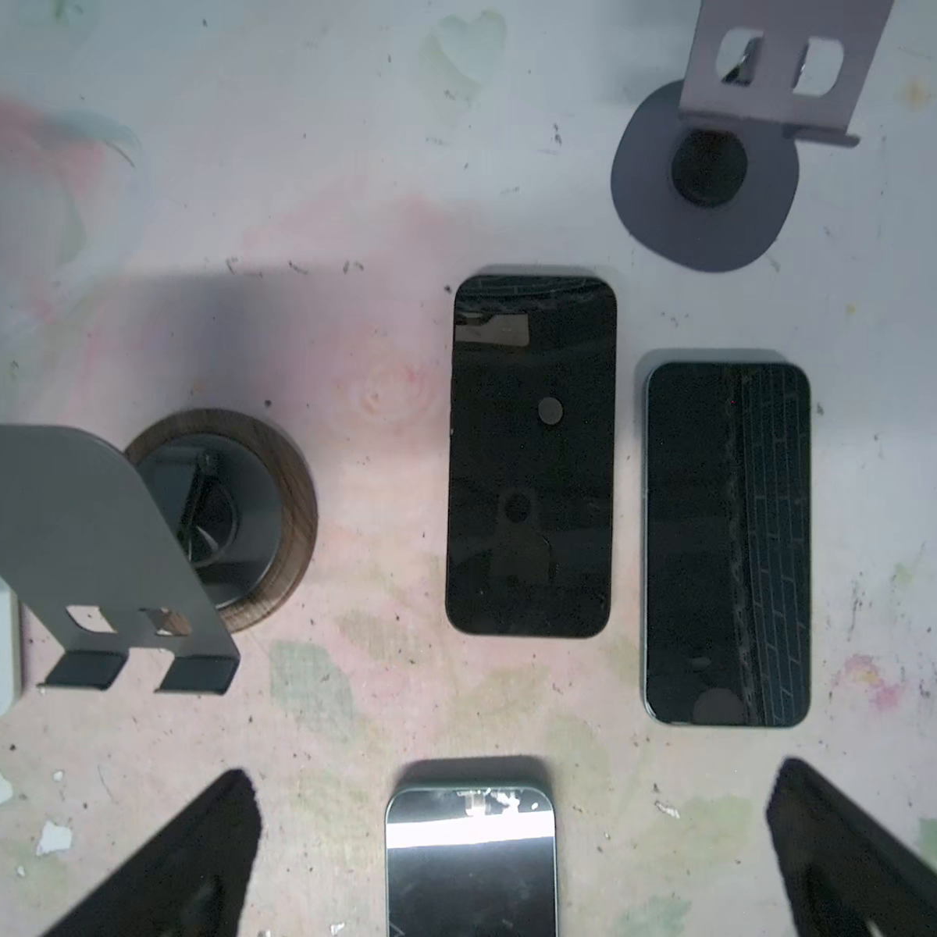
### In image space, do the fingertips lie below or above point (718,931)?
above

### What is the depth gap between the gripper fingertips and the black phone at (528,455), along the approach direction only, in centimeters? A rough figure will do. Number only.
15

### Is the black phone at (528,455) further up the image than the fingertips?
yes

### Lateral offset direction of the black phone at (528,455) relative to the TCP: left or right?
right

